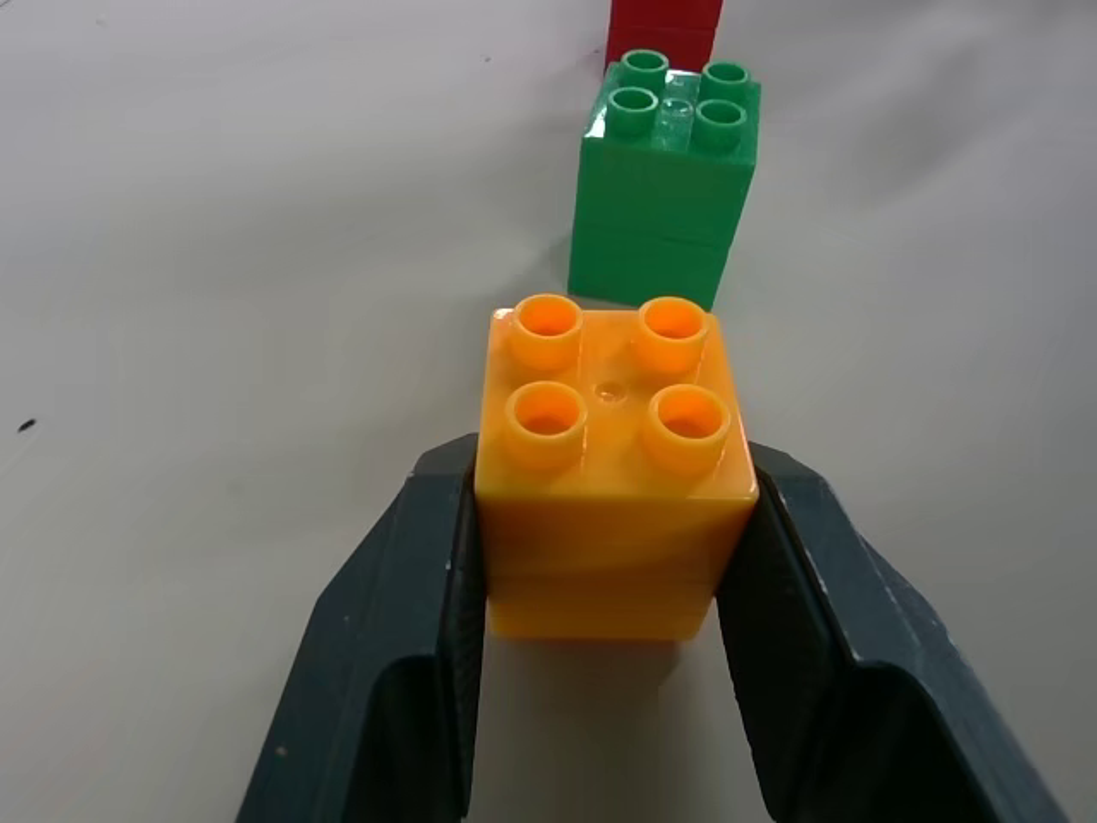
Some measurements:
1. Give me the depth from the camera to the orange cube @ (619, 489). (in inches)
approx. 2.9 inches
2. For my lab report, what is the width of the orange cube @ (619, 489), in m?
approx. 0.031 metres
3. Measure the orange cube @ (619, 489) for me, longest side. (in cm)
approx. 4.5 centimetres
